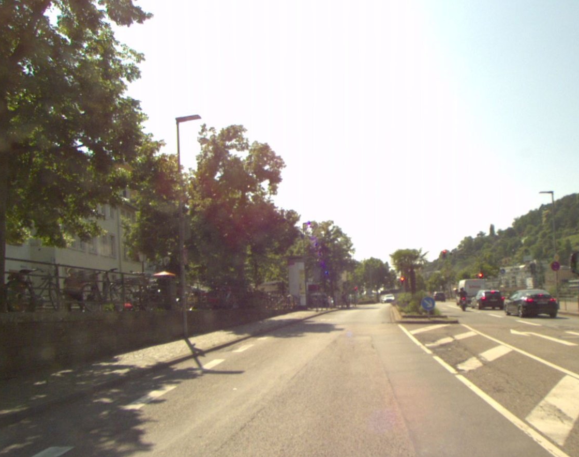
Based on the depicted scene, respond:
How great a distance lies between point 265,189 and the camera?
27.0m

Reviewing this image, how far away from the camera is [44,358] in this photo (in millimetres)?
9372

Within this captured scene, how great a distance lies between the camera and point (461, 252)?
5056 centimetres

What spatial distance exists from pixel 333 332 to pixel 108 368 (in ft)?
32.0

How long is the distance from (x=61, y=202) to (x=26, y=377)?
4212mm

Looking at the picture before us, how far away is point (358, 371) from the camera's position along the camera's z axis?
9050mm

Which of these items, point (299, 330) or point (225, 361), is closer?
point (225, 361)

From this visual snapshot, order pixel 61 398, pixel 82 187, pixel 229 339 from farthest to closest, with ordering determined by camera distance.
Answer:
1. pixel 229 339
2. pixel 82 187
3. pixel 61 398

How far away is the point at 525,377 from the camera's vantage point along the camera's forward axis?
789 centimetres

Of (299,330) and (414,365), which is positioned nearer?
(414,365)

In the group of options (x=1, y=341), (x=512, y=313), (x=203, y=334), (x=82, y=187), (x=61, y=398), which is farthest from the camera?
(x=512, y=313)

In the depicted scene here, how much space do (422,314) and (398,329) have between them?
3939 millimetres

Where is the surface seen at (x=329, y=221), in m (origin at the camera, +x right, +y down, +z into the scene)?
(4.34, -0.67, 48.58)

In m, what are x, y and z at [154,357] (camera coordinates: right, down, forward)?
(-3.20, 3.13, 11.43)

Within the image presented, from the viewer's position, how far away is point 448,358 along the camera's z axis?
10433 mm

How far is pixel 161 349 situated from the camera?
12.9 m

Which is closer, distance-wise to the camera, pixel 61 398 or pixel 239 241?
pixel 61 398

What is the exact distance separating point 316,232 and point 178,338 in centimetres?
3240

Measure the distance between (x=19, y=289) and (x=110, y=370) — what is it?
2438 mm

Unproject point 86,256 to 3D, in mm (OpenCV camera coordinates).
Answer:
(-15542, 2345, 38506)

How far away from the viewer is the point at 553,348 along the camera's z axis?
37.6 feet

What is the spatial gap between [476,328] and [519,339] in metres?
3.90

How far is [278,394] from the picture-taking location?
7407mm
